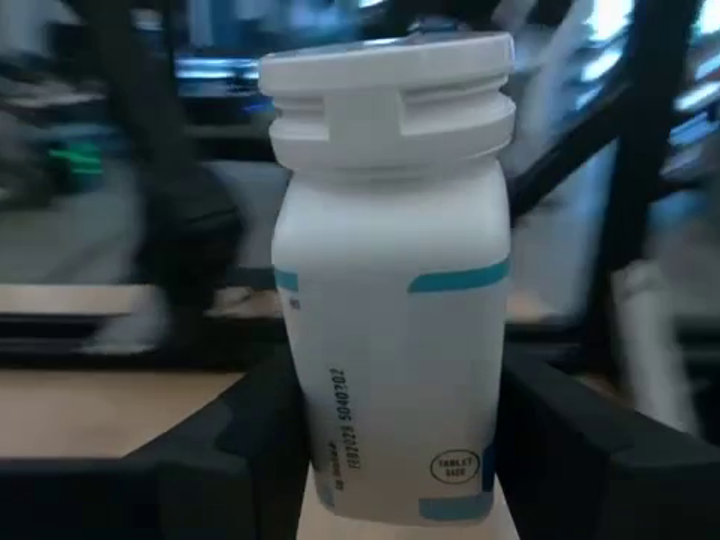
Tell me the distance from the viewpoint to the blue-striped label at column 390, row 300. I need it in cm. 6.9 cm
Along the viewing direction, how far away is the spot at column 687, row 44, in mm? 338 mm
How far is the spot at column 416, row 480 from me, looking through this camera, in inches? 3.3 in
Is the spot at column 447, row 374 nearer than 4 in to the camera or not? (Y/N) Y
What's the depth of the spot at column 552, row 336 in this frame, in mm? 458 mm
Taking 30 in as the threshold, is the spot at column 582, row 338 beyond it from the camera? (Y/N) N
